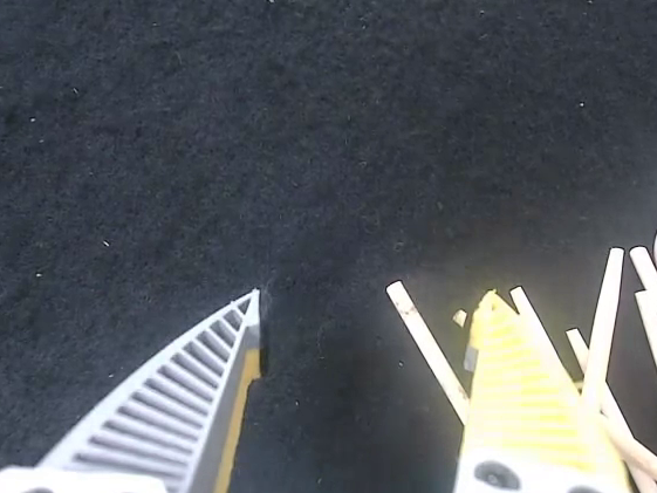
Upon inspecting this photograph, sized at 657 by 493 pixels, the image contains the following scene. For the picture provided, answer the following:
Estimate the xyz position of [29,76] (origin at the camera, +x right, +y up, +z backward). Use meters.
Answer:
(-0.109, 0.062, -0.193)

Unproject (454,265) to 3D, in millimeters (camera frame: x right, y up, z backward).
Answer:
(44, -7, -187)

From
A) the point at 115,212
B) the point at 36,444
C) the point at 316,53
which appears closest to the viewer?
the point at 36,444

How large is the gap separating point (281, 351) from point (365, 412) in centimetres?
3.2

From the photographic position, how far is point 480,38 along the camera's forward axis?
8.82 inches

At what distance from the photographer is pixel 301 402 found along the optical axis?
0.544 feet

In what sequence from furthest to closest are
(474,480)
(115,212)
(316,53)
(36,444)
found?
(316,53), (115,212), (36,444), (474,480)

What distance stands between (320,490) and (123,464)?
0.300ft

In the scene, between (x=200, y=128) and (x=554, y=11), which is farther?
(x=554, y=11)

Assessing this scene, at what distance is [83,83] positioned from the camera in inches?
7.65

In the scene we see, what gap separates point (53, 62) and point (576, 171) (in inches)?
7.95

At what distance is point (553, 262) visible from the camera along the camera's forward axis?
0.628ft

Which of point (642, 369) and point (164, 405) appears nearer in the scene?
point (164, 405)

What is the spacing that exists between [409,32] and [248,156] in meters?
0.089

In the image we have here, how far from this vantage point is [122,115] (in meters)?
0.192

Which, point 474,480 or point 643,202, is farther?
point 643,202

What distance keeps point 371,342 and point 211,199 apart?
0.073 m

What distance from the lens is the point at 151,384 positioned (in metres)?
0.099

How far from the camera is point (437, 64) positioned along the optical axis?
0.709ft

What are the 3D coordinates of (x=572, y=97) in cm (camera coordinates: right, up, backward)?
(10.0, 6.1, -21.9)

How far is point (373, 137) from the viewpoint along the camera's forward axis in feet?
0.659

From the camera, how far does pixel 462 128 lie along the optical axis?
0.679 feet

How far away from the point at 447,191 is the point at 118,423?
0.142 metres
